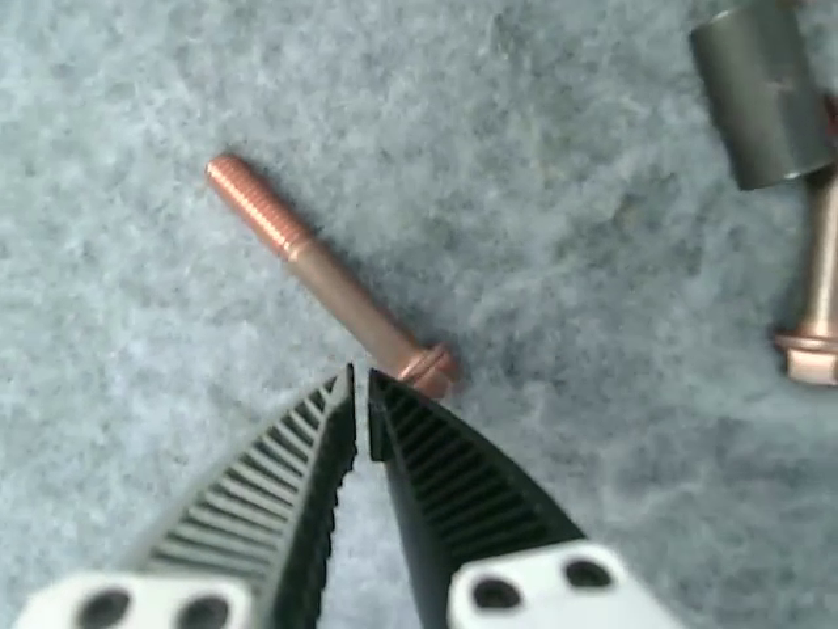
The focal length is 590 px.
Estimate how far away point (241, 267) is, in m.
0.165
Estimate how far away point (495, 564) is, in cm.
7.6
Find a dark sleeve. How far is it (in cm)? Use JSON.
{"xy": [766, 92], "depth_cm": 12.4}
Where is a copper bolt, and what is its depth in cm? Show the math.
Location: (327, 275)
Edge pixels: (207, 166), (449, 391)
Span in pixels = √((449 − 207)² + (391 − 166)²) = 330 px
Actual span ≈ 8.7 cm
Depth = focal length × actual span / span in pixels = 590 × 8.7 / 330 = 15.6 cm
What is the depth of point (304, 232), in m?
0.154
